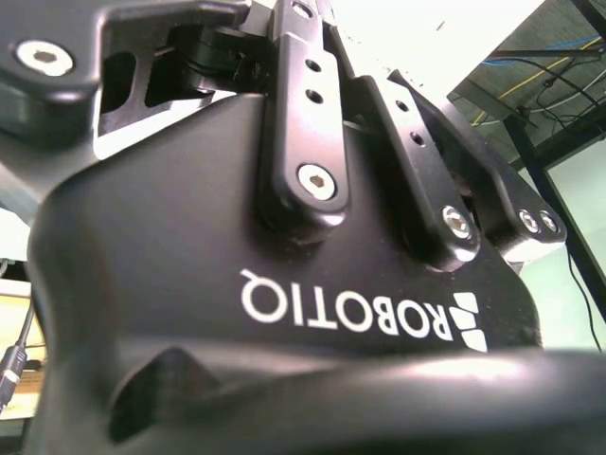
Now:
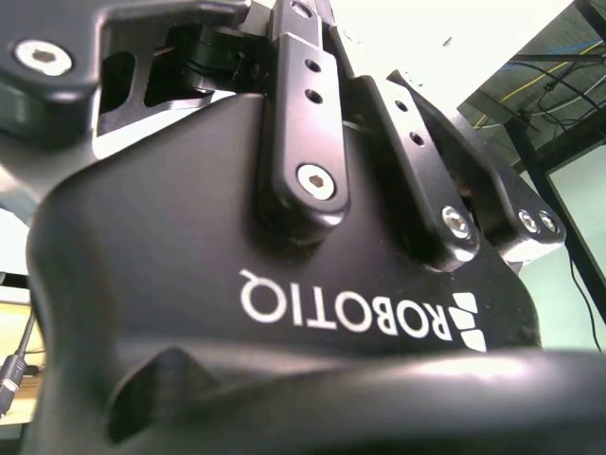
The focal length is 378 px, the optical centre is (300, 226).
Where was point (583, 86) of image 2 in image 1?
[582, 83]
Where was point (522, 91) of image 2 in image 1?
[521, 88]
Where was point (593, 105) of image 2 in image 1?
[592, 102]
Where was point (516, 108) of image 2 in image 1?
[515, 105]
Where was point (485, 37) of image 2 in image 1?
[475, 21]
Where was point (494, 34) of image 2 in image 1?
[485, 18]
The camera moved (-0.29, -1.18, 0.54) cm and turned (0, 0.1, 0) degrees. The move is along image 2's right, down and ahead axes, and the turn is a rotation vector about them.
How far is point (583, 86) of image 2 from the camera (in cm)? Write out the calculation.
In image 1: (582, 83)
Lens distortion: small
Without the rotation = (582, 83) rotated by (0, -0.1, 0) degrees = (581, 83)
Parallax in y = 83 - 86 = -3 px, too small to triangulate
Depth by eye ≈ 117.6 cm
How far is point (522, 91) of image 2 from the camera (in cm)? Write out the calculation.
In image 1: (521, 88)
Lens distortion: small
Without the rotation = (521, 88) rotated by (0, -0.1, 0) degrees = (520, 88)
Parallax in y = 88 - 91 = -3 px, too small to triangulate
Depth by eye ≈ 118.6 cm
